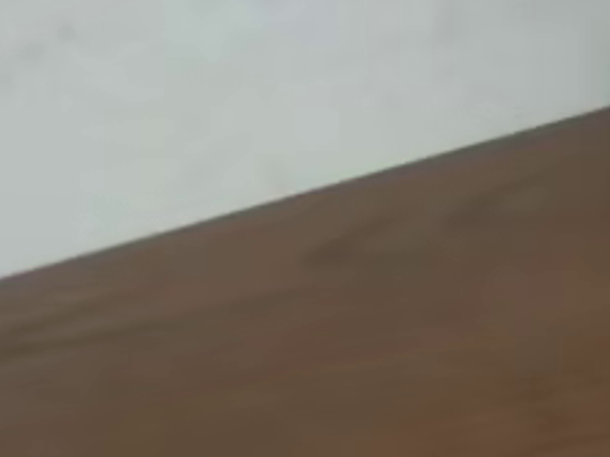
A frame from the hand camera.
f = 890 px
What distance is there between the surface at <567, 373> and the surface at <545, 168>? A rough figure will do.
The distance is about 0.21 m.
If I'm looking through this camera, how far away is the surface at <422, 94>? A rough figure will do.
The camera is 0.60 m from the surface at <422, 94>.
Say the depth of the surface at <181, 236>. A rough figure will do.
Roughly 0.63 m.
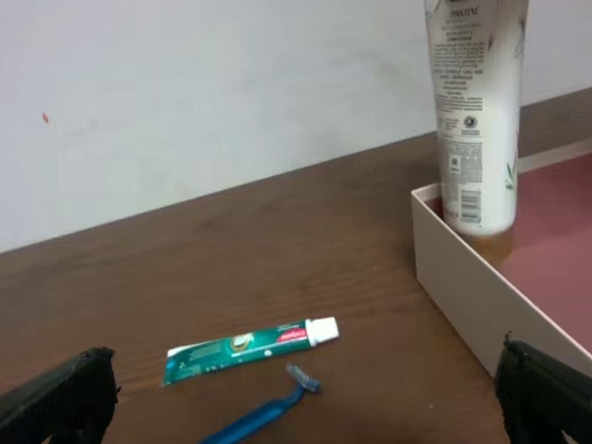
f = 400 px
What distance is there between the surface at <376, 80> and the white lotion tube at <476, 111>? A rough figure will do.
The distance is about 0.38 m.
If I'm looking through this camera, how far away is the white lotion tube at <476, 111>? A rough figure will do.
The camera is 0.23 m from the white lotion tube at <476, 111>.
Say the depth of the surface at <376, 80>. A rough figure will do.
Roughly 0.59 m.
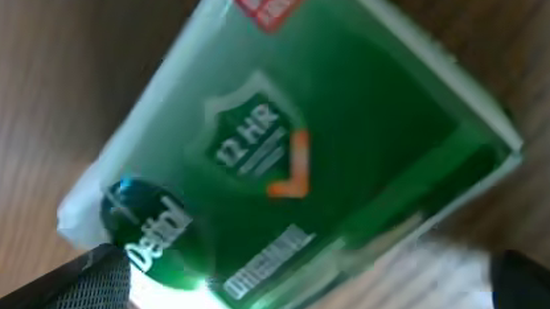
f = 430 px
What distance is there between the surface at <143, 151> and the green Dettol soap box at <283, 141>? A rough figure will do.
The distance is about 0.03 m.
If I'm looking through this camera, how far away is the green Dettol soap box at <283, 141>? A rough figure will do.
The camera is 0.08 m from the green Dettol soap box at <283, 141>.
Say the depth of the surface at <111, 171>. A rough figure will do.
Roughly 0.09 m.
